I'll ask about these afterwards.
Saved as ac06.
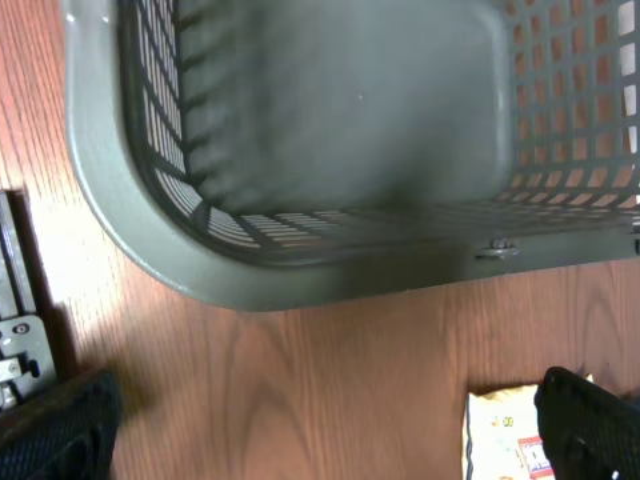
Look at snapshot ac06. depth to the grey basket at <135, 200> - 157 millimetres
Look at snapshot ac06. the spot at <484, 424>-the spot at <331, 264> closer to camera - the spot at <331, 264>
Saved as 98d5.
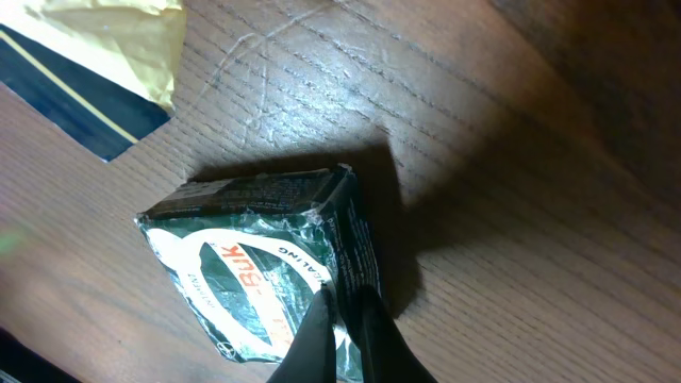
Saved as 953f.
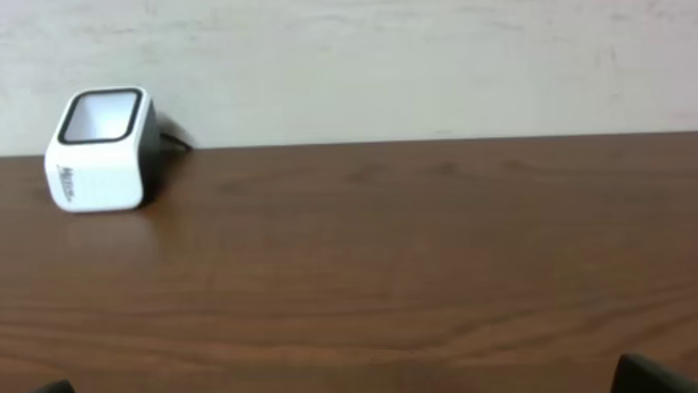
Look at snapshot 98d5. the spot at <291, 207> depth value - 80 millimetres
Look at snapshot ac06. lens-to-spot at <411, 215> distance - 391 millimetres
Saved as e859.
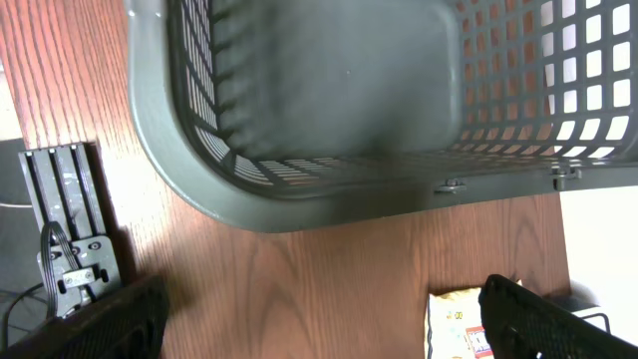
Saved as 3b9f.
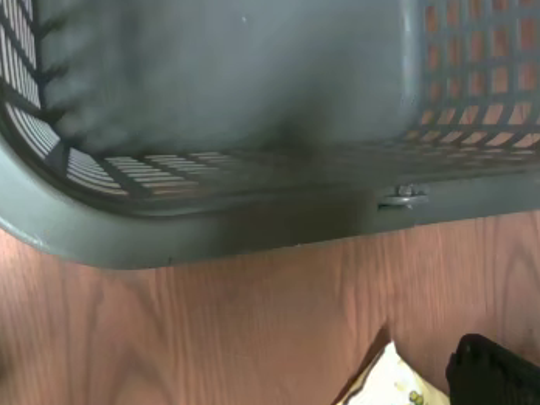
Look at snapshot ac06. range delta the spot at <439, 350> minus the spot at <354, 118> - 81 millimetres
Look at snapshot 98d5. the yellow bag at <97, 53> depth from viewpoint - 47 millimetres
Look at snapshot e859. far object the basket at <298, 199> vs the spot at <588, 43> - the spot at <588, 43>
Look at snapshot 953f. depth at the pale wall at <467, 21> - 551 millimetres
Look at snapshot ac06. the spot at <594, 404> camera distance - 75 millimetres
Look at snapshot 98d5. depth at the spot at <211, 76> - 93 millimetres
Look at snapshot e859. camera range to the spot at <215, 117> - 363 millimetres
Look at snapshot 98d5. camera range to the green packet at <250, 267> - 90 millimetres
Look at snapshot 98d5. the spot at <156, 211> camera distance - 96 millimetres
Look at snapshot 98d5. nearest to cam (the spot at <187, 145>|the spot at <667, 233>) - the spot at <667, 233>
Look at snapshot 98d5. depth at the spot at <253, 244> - 85 millimetres
